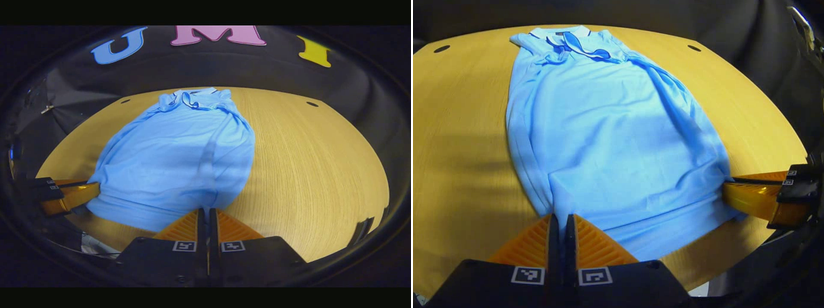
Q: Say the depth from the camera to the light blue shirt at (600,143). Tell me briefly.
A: About 0.205 m.
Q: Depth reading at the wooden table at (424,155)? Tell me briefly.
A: About 0.130 m from the camera.
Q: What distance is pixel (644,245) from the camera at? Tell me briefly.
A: Somewhere near 0.151 m.
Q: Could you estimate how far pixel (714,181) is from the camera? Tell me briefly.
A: I'd estimate 0.208 m.
